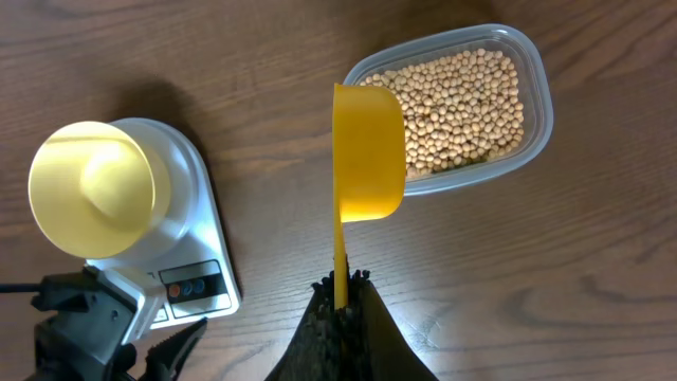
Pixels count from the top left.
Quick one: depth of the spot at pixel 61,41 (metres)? 0.380 metres
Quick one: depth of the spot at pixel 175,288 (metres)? 0.357 metres
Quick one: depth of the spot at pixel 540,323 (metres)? 0.338 metres
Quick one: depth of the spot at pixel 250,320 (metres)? 0.370 metres
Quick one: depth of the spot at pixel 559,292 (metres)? 0.335 metres
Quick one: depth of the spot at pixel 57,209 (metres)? 0.312 metres
